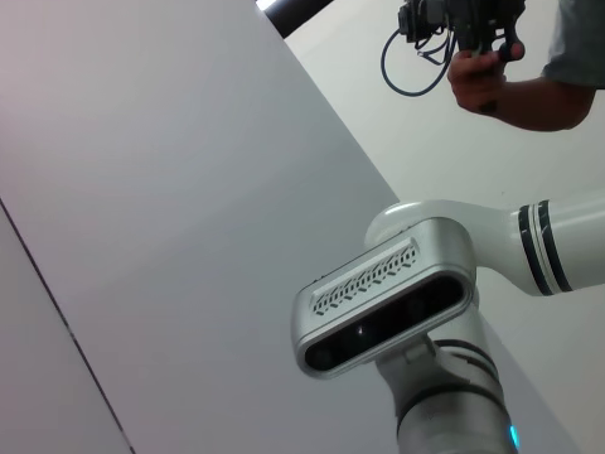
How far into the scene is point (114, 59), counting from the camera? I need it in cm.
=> 99.0 centimetres
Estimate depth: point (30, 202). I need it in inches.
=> 37.9 inches
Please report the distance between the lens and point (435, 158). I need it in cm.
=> 278.6 centimetres
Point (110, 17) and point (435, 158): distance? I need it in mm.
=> 1925 millimetres
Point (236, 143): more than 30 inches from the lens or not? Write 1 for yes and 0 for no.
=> 1
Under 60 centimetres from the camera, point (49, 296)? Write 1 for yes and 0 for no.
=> 0
